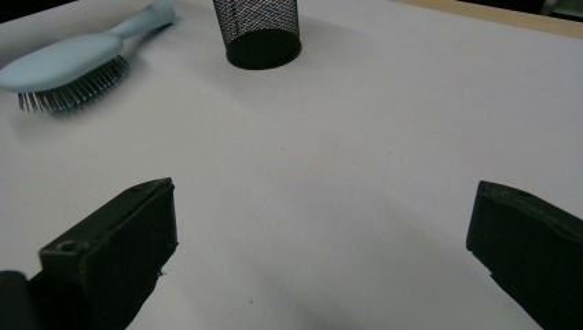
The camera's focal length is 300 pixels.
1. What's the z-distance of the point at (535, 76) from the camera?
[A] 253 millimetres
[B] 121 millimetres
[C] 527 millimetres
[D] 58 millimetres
[A] 253 millimetres
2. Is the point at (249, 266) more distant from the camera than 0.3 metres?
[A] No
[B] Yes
[A] No
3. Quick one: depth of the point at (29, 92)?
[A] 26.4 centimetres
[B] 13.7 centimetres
[A] 26.4 centimetres
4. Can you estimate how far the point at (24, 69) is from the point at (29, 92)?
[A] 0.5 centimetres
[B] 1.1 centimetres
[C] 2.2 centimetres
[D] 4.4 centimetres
[C] 2.2 centimetres
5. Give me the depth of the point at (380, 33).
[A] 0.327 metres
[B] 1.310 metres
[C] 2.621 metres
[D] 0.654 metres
[A] 0.327 metres
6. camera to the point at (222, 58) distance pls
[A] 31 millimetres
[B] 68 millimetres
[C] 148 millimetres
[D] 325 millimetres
[D] 325 millimetres
